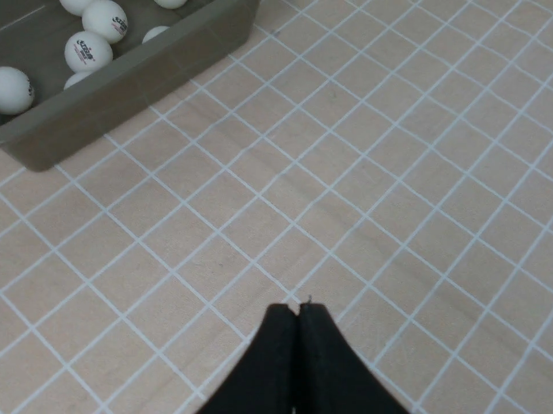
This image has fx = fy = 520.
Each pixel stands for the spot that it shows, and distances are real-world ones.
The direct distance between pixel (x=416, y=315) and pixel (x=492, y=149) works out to 183 millimeters.
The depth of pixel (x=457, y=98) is 505 millimeters.
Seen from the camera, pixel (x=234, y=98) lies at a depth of 488 millimeters.
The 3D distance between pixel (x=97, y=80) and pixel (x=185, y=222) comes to 125 millimeters.
